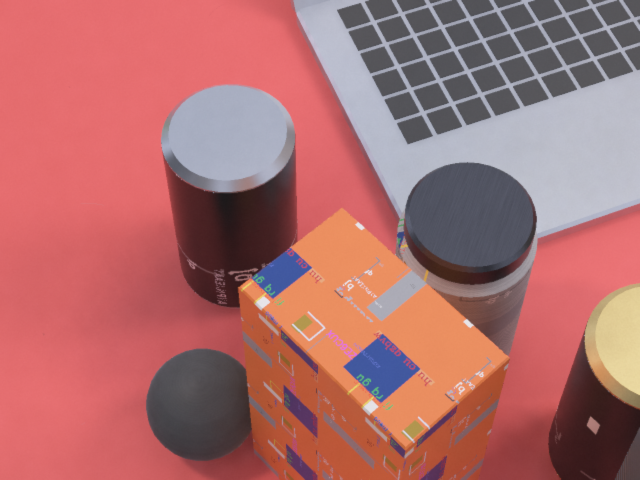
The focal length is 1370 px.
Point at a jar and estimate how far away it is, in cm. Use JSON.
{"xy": [472, 243], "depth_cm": 63.3}
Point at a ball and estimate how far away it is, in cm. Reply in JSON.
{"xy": [200, 404], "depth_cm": 66.5}
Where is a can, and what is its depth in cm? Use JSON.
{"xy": [230, 186], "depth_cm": 65.4}
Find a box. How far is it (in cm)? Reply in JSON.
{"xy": [363, 366], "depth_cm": 54.5}
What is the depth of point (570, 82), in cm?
82.4
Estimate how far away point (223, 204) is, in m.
0.664
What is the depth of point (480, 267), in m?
0.627
